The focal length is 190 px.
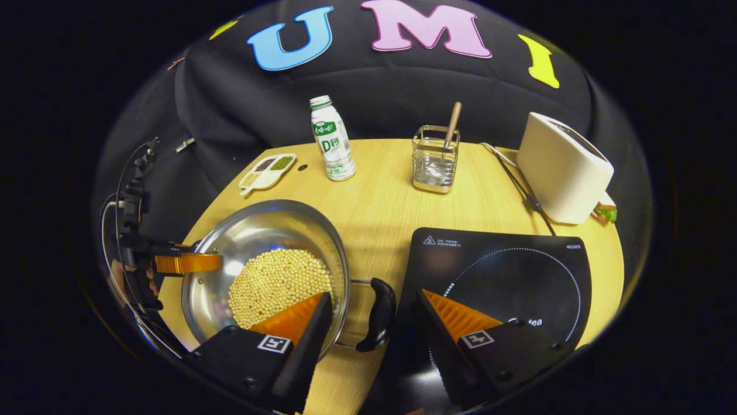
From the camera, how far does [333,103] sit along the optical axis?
1.810 ft

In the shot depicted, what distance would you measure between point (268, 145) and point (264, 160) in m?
0.170

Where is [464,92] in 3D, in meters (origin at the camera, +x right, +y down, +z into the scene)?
(0.304, -0.424, 0.437)

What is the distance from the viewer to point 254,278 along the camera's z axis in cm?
22.6

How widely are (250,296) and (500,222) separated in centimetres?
42.2

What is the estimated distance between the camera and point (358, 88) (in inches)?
19.64

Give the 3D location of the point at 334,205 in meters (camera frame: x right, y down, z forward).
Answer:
(-0.068, -0.004, 0.370)

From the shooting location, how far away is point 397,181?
395 millimetres

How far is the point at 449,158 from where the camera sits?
0.948ft

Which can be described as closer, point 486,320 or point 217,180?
point 486,320

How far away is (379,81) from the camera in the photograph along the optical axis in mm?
471

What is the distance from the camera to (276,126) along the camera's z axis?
613 mm

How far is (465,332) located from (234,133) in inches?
37.79

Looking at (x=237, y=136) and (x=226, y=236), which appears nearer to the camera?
(x=226, y=236)

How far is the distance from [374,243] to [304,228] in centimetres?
11.2

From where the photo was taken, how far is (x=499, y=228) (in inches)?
10.13

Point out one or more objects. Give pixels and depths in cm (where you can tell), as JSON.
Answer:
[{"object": "white drink bottle", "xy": [331, 141], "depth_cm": 34.5}, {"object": "white toaster", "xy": [565, 168]}, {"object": "wooden utensil", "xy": [453, 124], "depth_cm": 30.8}, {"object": "pot", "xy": [257, 232], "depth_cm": 25.8}, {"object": "black induction cooktop", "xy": [510, 273], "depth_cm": 15.5}]
